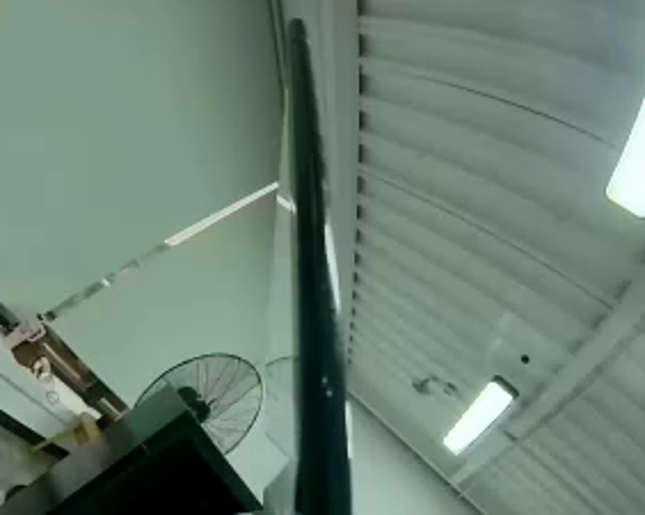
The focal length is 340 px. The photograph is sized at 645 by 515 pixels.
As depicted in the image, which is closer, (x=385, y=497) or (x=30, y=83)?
(x=30, y=83)

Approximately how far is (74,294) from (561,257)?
267.8 centimetres

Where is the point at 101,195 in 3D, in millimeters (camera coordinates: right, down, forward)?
(-1130, -375, 1628)

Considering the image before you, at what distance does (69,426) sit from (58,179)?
1594mm

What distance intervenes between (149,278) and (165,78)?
1.164 m

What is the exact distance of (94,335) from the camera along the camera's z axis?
189.3cm

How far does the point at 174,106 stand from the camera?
1733 millimetres

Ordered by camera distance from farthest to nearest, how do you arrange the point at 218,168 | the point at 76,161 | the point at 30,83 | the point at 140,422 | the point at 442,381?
the point at 442,381, the point at 218,168, the point at 76,161, the point at 30,83, the point at 140,422

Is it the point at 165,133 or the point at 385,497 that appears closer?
the point at 165,133

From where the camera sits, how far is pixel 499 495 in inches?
112.29

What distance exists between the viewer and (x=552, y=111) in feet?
4.785

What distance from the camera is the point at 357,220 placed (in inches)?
111.24

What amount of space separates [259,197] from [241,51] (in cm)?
93.2

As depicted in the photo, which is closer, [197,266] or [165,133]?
[165,133]

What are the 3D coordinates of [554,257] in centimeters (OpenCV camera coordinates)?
(122.9, -5.0, 173.6)

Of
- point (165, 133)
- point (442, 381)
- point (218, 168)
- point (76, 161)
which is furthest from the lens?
point (442, 381)

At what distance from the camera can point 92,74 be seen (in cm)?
137.0

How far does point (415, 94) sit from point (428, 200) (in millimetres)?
632

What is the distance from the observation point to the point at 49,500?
0.437 metres

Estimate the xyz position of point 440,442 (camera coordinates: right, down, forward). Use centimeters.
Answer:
(134.0, 192.7, 333.5)

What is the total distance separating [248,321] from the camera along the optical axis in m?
2.887

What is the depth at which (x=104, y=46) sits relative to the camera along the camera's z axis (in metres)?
1.353

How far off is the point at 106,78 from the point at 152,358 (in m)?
1.864
